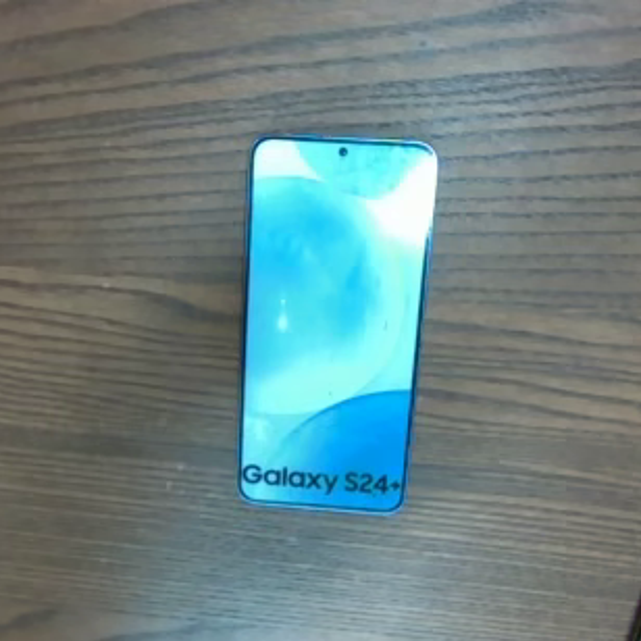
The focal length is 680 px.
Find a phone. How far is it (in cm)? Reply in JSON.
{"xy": [338, 188], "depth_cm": 27.1}
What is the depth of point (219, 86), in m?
0.274
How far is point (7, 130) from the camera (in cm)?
28.2
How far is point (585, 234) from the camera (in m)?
0.279
